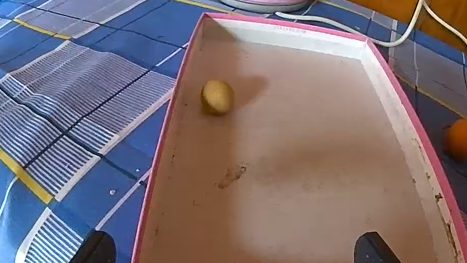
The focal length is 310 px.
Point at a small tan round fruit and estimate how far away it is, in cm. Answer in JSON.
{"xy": [218, 94], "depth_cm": 22.0}
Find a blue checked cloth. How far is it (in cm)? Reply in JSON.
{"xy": [35, 103], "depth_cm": 22.6}
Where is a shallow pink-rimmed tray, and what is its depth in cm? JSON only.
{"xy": [260, 199], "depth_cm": 18.6}
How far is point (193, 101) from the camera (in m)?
0.24
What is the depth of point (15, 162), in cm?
18.3
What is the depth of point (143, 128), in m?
0.22
